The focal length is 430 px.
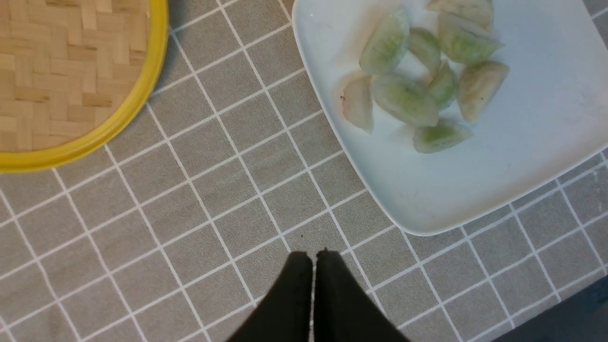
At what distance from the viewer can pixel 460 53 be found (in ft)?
1.18

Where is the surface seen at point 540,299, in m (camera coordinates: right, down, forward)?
(0.207, 0.109, 0.381)

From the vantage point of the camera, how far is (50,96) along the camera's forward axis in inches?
14.02

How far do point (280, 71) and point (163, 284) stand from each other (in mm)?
209

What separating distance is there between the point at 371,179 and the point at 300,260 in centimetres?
26.1

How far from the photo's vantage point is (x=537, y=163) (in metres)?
0.38

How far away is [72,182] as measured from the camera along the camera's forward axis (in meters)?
0.36

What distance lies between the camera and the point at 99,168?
0.36 m

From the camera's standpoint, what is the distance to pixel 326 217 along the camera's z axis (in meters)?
0.37

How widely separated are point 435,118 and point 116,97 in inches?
10.31

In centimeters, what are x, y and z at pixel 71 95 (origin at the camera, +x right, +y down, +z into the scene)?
(-19.4, -6.7, 35.7)

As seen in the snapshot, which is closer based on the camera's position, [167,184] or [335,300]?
[335,300]

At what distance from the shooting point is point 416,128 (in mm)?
366

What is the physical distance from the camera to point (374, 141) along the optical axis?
0.37 m

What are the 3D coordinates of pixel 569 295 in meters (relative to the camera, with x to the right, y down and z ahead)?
(0.234, 0.106, 0.383)

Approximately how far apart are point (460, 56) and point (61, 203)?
35.9cm

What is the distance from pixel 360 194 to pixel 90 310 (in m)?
0.25

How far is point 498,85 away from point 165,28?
276mm

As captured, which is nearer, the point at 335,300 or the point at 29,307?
the point at 335,300

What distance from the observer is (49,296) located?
361 millimetres
